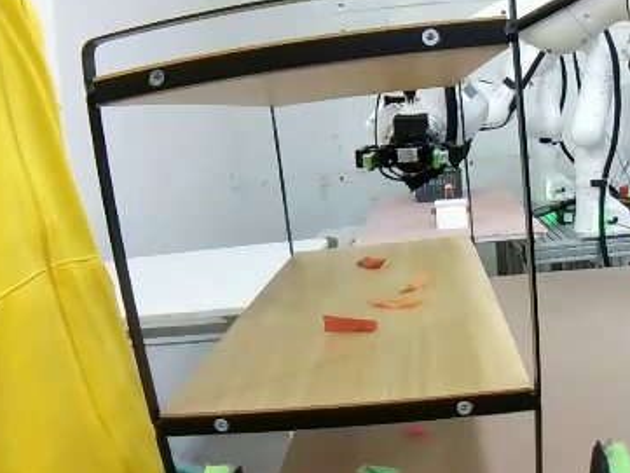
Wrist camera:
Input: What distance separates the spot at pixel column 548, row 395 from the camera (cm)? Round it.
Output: 62 cm
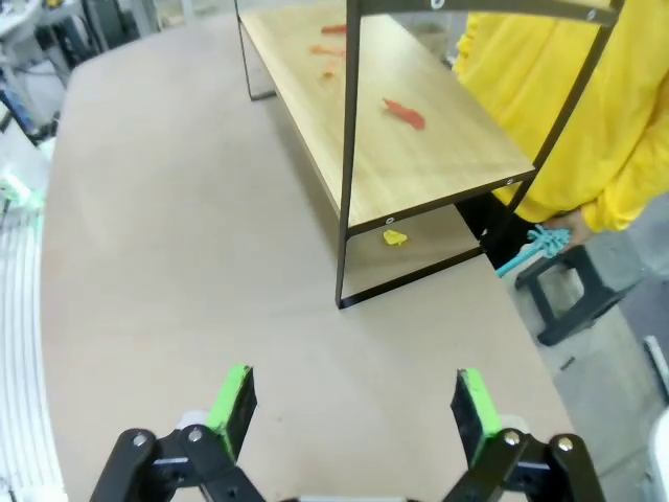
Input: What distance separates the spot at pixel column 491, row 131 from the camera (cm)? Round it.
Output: 34 cm
